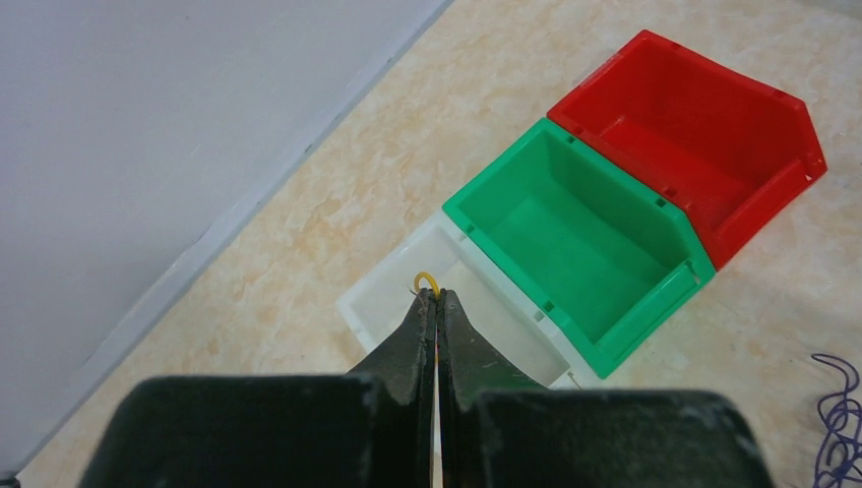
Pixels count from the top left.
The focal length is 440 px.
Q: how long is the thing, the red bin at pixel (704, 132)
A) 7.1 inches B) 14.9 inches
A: A
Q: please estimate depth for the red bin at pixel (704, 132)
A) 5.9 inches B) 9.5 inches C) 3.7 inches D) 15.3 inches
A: D
